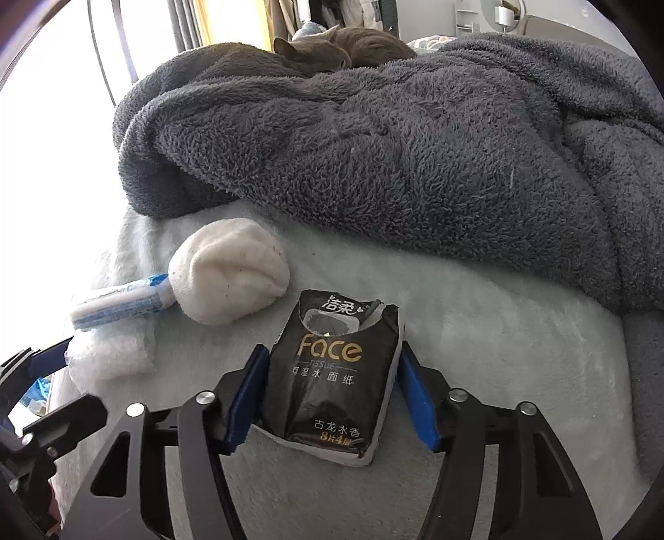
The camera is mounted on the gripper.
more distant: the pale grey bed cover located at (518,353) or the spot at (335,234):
spot at (335,234)
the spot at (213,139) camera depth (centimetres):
14
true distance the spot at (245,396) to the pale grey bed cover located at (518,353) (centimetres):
13
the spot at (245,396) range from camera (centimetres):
8
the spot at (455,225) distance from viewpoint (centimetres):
13
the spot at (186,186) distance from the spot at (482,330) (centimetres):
26
